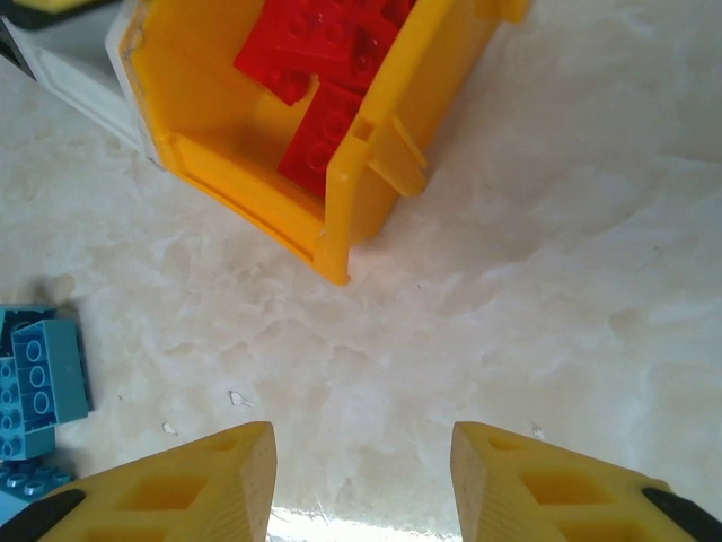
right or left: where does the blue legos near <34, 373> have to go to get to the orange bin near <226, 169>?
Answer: right
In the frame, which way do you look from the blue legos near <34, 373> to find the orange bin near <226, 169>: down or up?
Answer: up
